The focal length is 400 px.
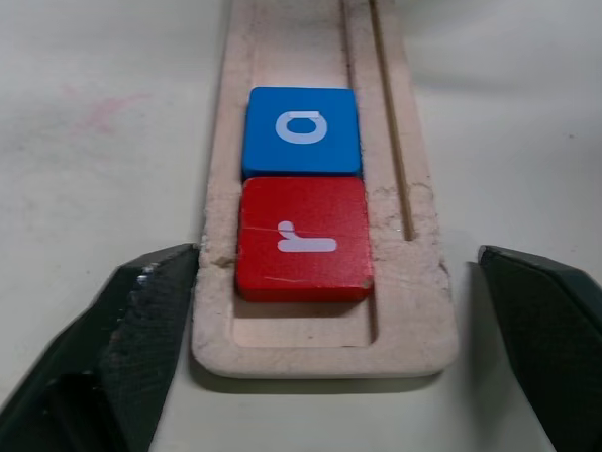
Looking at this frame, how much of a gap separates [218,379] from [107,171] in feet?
0.220

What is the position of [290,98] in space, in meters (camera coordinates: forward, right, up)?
(0.118, -0.003, 0.037)

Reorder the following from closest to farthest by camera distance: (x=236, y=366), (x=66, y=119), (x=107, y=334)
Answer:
(x=107, y=334), (x=236, y=366), (x=66, y=119)

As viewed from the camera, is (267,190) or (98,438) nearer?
(98,438)

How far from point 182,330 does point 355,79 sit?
93 millimetres

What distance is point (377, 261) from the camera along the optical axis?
0.099m

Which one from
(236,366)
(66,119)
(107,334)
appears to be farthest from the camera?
(66,119)

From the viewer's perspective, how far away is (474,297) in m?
0.100

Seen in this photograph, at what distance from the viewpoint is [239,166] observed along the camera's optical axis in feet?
0.364

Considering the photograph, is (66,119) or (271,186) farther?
(66,119)

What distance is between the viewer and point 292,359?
8.8cm

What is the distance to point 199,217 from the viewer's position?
0.108 meters

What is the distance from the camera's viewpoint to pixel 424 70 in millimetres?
140

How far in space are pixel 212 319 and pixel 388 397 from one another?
4.3 centimetres

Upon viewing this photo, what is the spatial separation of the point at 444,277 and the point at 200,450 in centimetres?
6.8

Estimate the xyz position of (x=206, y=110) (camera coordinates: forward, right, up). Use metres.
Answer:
(0.126, -0.030, 0.036)

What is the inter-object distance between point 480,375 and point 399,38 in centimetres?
11.4

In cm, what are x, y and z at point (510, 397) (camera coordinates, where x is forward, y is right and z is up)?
(8.9, 4.7, -3.9)

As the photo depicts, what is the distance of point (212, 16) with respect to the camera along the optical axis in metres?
0.148

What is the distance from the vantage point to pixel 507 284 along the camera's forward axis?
3.41 inches

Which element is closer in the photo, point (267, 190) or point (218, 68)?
point (267, 190)

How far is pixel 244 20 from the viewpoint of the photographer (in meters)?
0.143

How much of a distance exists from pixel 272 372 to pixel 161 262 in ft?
0.110
